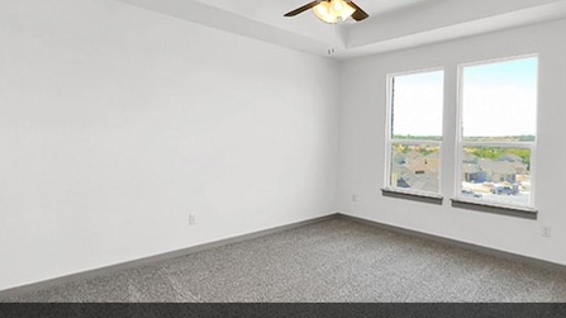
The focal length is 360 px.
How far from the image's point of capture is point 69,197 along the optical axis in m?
3.26

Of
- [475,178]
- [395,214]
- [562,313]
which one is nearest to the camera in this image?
[562,313]

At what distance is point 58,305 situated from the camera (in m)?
2.85

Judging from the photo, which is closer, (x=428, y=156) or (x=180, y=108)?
(x=180, y=108)

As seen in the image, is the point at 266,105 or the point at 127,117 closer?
the point at 127,117

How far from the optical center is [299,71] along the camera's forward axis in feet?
16.6

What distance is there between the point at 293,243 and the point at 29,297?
8.29 ft

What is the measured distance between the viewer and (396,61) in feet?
15.8

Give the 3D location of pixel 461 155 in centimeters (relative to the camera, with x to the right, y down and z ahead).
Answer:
(216, -5, 427)

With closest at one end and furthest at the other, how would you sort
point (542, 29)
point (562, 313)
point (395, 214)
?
point (562, 313) < point (542, 29) < point (395, 214)

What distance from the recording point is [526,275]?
3363 millimetres

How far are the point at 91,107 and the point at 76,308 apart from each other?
65.2 inches

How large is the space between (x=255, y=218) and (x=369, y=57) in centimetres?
279

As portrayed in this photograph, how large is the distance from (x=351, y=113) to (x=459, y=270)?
275 centimetres

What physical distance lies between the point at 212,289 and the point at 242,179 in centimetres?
161

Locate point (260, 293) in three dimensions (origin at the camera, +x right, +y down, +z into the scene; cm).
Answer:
(-18, 110, 307)

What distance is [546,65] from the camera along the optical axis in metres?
3.48

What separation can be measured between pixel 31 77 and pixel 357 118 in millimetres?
3962

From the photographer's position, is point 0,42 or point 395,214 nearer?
point 0,42

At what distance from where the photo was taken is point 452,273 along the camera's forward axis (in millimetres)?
3455

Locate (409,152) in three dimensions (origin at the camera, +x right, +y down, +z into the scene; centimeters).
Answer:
(173, -9, 485)

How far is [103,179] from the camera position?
11.3ft

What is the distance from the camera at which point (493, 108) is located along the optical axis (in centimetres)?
397
